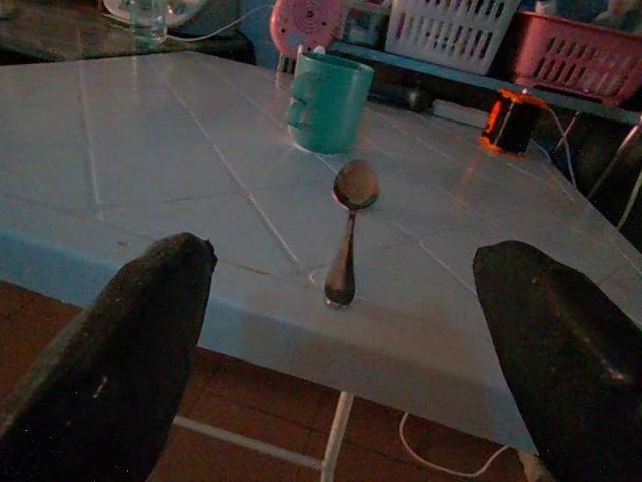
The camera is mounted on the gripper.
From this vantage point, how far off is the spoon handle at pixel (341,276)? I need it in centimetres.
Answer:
22.9 centimetres
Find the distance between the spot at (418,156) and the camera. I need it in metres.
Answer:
0.488 metres
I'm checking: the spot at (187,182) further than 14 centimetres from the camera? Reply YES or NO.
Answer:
YES
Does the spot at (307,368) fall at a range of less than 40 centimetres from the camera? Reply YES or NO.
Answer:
YES
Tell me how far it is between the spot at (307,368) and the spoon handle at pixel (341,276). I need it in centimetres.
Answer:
5.3 centimetres
